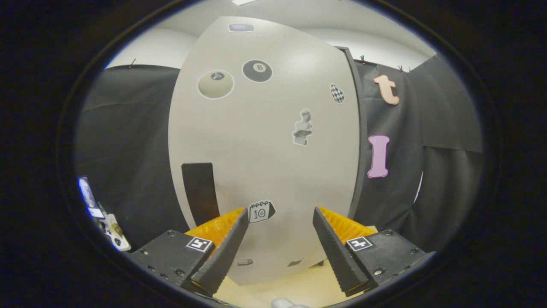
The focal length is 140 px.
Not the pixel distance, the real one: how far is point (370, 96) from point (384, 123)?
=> About 22.4 centimeters, straight-line.
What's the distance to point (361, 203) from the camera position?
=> 77.2 centimeters or so.
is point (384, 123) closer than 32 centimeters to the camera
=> no
